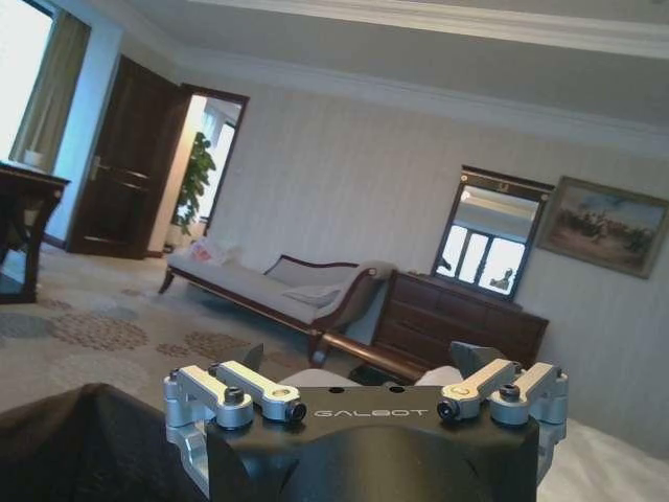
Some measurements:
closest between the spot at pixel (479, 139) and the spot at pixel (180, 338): The spot at pixel (180, 338).
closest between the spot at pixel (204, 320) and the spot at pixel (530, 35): The spot at pixel (530, 35).
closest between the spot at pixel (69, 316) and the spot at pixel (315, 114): The spot at pixel (69, 316).
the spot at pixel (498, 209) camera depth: 11.6 ft.
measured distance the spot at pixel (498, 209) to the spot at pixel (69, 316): 10.9 ft.
